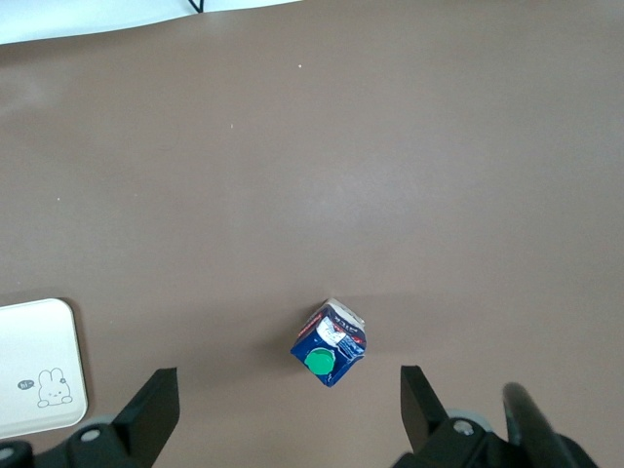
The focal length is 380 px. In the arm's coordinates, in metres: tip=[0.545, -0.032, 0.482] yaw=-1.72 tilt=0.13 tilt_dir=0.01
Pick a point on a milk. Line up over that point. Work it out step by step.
Milk: at (329, 356)
Spot straight below the gripper: (311, 275)
Gap right in the picture ~ 0.023 m
Gap up in the picture ~ -0.079 m
Picture right, in the arm's axes = (cos(yaw), sin(yaw)) = (cos(-1.72), sin(-1.72)) = (-0.149, -0.989)
Picture up, in the arm's axes = (-sin(yaw), cos(yaw)) = (0.989, -0.149)
Move = gap right * picture right + gap up * picture up = 0.023 * (-0.149, -0.989) + (-0.079) * (0.989, -0.149) = (-0.082, -0.011) m
Goal = tip + move = (0.545, -0.032) + (-0.082, -0.011) = (0.463, -0.043) m
Distance to move = sqrt((-0.082)**2 + (-0.011)**2) = 0.083 m
Already lined up (within 0.02 m)? 0.083 >= 0.02, so no
